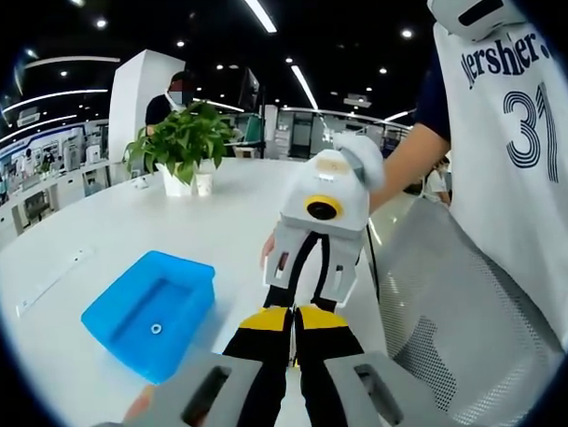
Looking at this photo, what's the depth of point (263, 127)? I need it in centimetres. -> about 178.9 centimeters
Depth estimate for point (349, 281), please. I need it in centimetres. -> about 16.4 centimeters
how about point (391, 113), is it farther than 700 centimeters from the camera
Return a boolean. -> false
